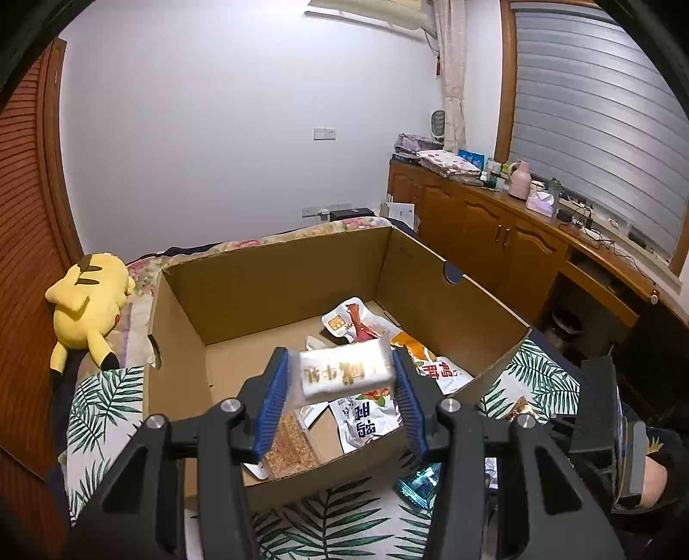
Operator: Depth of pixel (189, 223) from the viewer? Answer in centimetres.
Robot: 163 cm
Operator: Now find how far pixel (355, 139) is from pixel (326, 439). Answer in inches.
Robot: 80 in
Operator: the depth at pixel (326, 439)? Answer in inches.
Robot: 9 in
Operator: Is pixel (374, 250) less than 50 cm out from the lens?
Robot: Yes
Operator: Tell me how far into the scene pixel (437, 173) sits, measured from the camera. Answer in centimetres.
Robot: 159 cm
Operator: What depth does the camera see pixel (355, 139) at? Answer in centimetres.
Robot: 182 cm
